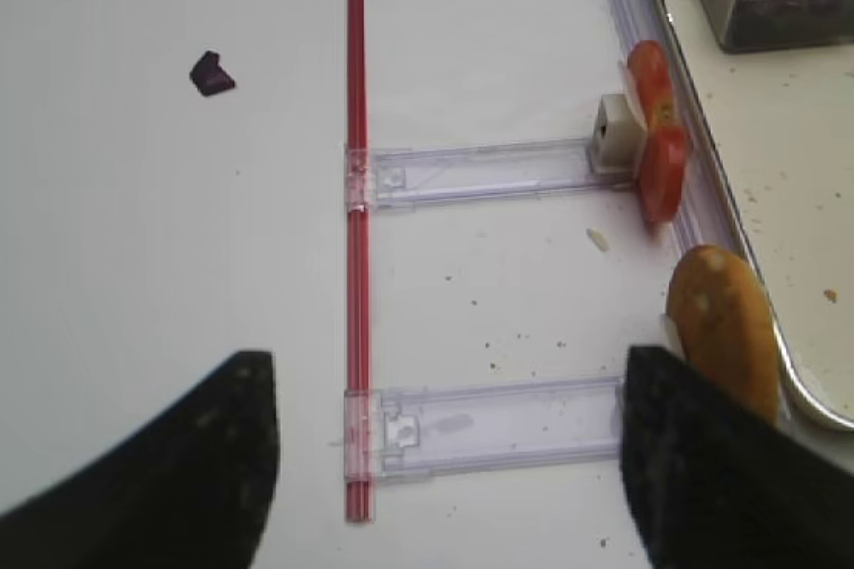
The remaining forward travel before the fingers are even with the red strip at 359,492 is 15 centimeters.
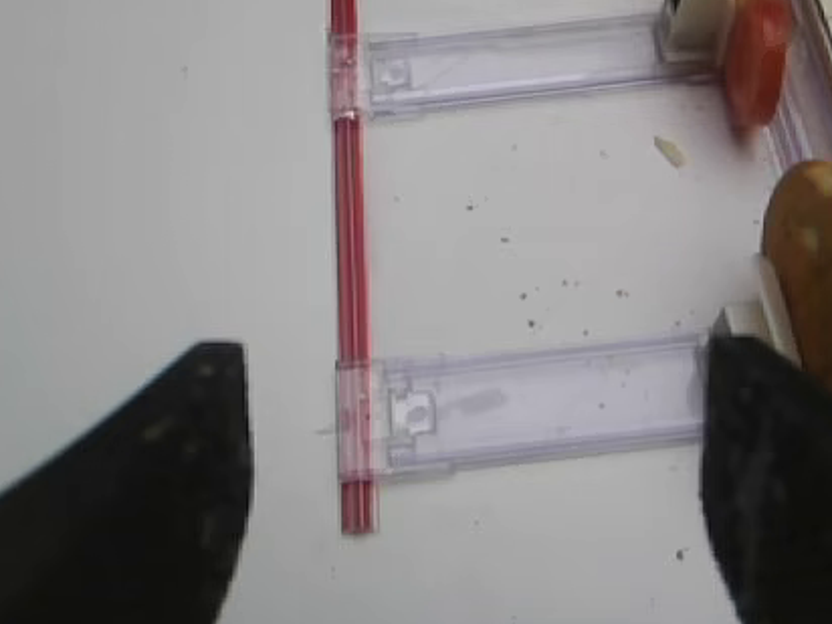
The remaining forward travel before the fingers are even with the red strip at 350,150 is 26 centimeters.
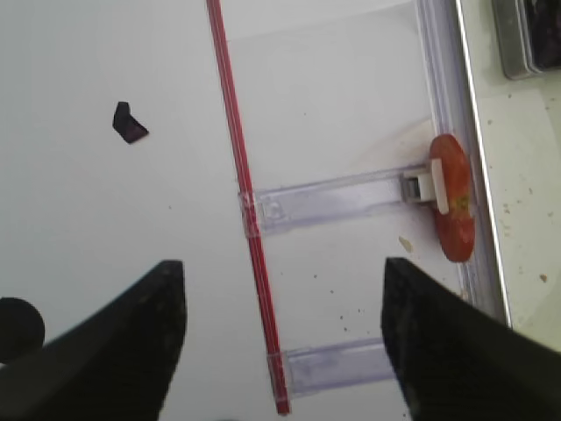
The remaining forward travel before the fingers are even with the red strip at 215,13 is 28 centimeters.
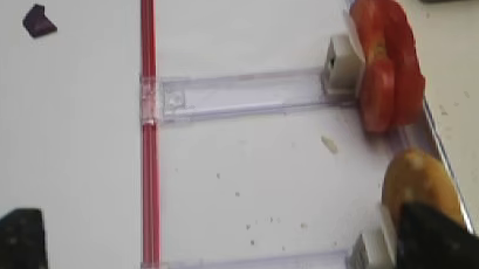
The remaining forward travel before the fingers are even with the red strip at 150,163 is 24 centimeters.
